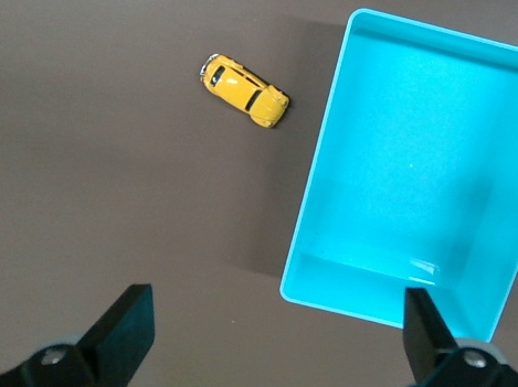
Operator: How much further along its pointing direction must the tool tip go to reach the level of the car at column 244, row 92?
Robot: 34.9 cm
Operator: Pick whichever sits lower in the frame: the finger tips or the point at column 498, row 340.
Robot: the point at column 498, row 340
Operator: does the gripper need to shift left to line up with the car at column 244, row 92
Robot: yes
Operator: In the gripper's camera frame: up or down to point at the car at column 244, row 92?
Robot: up
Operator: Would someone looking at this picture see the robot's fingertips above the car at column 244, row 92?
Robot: no
